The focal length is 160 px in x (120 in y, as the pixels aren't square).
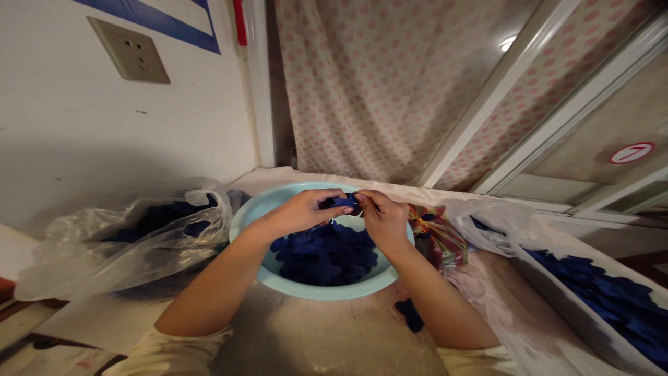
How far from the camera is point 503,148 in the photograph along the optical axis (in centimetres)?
75.4

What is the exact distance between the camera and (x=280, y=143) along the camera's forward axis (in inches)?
37.03

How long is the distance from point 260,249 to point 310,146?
0.745 metres

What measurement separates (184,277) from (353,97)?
874mm

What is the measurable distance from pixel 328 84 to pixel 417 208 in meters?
0.659

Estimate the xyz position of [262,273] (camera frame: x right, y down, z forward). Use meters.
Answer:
(-0.090, 0.154, 0.224)

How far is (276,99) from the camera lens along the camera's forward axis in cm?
73.3

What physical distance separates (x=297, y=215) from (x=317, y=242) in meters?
0.181

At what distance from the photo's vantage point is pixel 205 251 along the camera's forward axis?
10.95 inches

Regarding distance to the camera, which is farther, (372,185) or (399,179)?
(399,179)

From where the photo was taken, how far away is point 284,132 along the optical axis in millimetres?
836

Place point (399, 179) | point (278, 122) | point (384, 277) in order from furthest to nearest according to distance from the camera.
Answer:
point (399, 179)
point (278, 122)
point (384, 277)

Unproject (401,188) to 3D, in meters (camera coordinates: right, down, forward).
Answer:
(0.337, 0.001, 0.746)

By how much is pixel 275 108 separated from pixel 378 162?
62.7 cm

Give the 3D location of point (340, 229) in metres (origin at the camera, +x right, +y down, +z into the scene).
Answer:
(0.033, 0.139, 0.414)

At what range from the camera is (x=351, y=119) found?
0.728 metres

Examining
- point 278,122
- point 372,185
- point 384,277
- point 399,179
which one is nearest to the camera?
point 384,277

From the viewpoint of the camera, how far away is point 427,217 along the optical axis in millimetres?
469

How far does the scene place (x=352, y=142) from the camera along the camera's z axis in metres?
0.767

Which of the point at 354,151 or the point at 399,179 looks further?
the point at 399,179

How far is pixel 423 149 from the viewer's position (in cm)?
78.4

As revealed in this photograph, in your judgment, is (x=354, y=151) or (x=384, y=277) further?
(x=354, y=151)

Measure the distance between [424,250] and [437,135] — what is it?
0.694 metres
